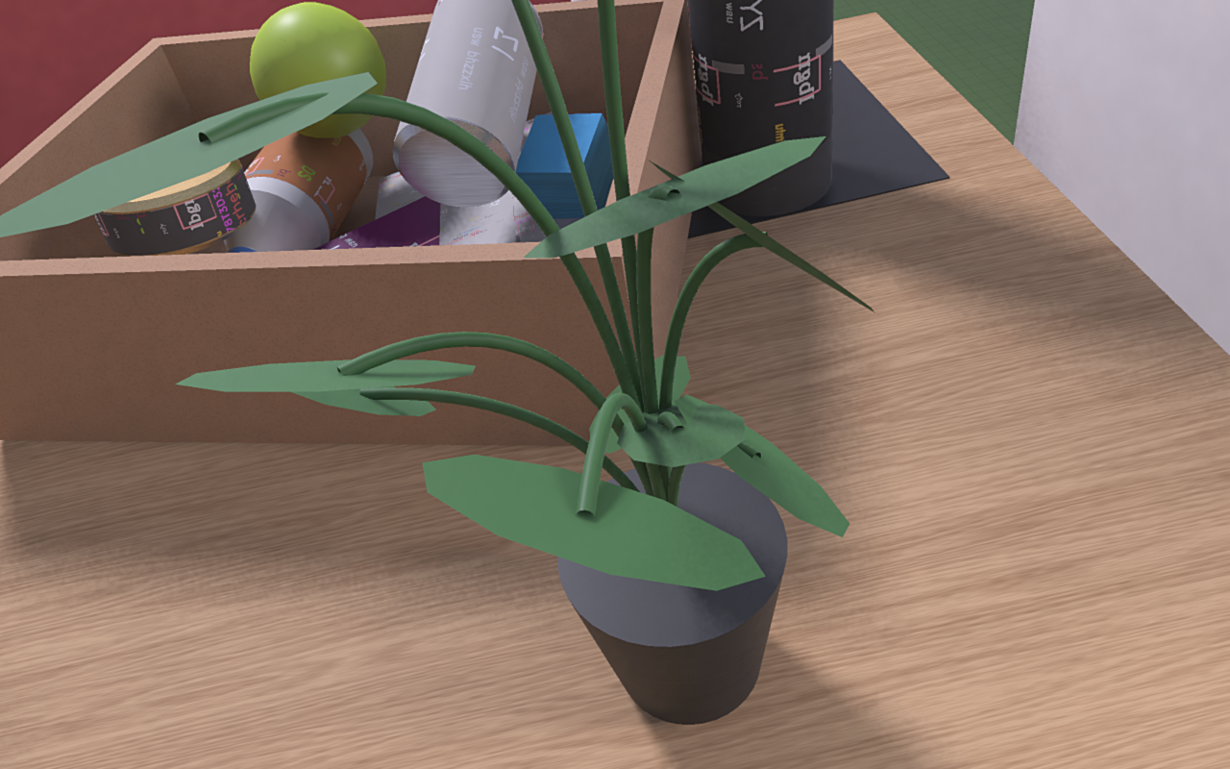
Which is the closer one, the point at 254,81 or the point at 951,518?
the point at 951,518

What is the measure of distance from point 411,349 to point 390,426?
0.948ft

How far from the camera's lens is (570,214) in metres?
0.56

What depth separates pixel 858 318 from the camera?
1.816 feet

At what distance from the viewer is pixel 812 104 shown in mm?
597

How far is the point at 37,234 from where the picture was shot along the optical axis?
594mm

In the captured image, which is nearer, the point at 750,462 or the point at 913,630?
the point at 750,462

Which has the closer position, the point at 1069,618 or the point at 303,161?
the point at 1069,618

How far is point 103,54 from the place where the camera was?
1.07 meters

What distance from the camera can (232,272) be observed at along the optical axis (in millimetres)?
460

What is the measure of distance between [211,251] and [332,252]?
0.30m

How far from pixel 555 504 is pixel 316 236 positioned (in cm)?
46.8

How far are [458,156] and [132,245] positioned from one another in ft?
0.63

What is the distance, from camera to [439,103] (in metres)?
0.50

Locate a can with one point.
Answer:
(181, 215)

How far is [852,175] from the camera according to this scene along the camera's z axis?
2.179 feet

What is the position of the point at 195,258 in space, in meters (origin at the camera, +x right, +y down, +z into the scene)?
(-0.205, -0.062, 0.471)

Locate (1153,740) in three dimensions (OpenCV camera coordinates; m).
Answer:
(0.198, 0.131, 0.354)
